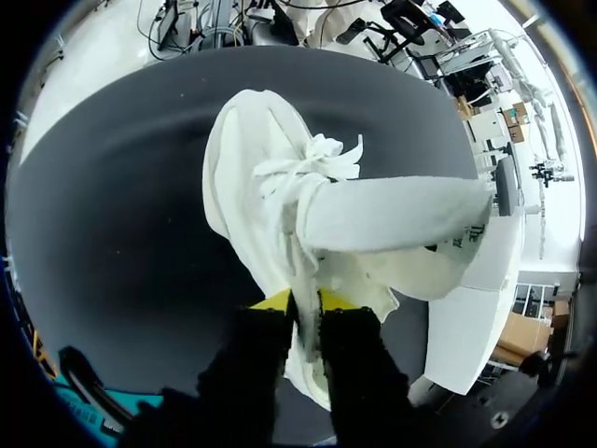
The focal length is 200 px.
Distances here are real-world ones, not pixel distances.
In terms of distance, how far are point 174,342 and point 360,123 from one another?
1.131ft

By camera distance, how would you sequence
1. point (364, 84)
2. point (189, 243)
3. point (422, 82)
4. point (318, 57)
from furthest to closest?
point (422, 82) → point (364, 84) → point (318, 57) → point (189, 243)

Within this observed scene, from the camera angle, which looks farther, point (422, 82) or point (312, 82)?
point (422, 82)

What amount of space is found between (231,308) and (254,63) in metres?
0.281

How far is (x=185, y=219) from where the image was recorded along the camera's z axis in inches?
6.13

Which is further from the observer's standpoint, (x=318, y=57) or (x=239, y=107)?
(x=318, y=57)

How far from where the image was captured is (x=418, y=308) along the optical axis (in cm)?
27.3

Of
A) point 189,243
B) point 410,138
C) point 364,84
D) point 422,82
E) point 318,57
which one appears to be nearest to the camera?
point 189,243

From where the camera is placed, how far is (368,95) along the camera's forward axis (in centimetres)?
24.6

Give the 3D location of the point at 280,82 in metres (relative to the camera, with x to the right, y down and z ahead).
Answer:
(-0.030, -0.162, 0.194)

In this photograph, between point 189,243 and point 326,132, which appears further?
point 326,132

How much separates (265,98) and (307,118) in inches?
3.10

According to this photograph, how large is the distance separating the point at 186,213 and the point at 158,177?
47 millimetres

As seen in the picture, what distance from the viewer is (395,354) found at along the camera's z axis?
10.06 inches

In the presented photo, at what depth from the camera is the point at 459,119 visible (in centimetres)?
40.0

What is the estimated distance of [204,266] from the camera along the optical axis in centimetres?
16.1

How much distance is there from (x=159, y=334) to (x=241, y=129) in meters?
0.216

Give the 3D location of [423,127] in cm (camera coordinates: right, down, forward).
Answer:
(22.8, -17.3, 29.8)

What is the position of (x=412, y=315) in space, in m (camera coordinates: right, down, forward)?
(0.183, 0.168, 0.267)

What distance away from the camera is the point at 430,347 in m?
0.282

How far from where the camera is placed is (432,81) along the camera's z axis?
1.152m

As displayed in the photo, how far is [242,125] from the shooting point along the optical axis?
131 millimetres

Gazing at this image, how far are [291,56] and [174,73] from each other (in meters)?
0.155
